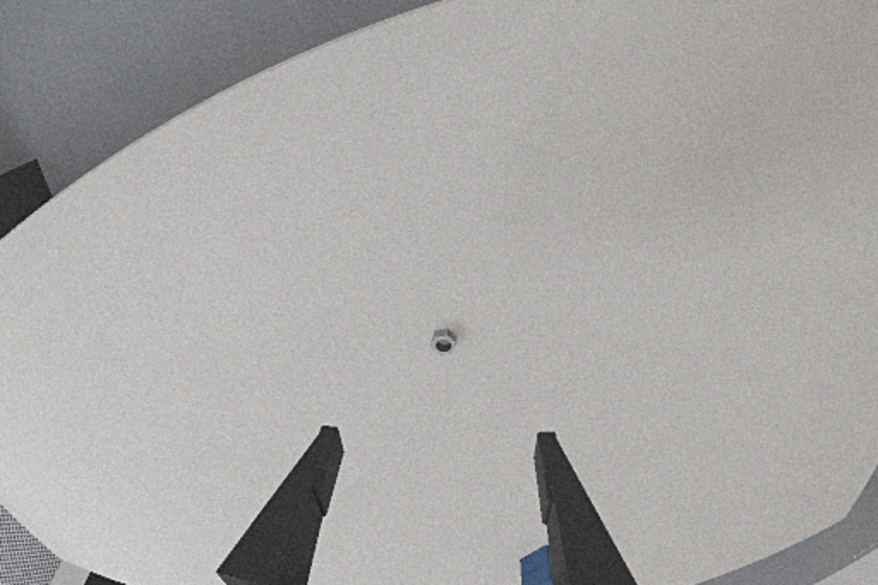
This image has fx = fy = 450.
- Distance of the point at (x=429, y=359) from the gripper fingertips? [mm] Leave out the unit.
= 108
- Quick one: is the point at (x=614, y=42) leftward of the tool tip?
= No.
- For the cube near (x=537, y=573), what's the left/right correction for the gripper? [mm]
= 79 right
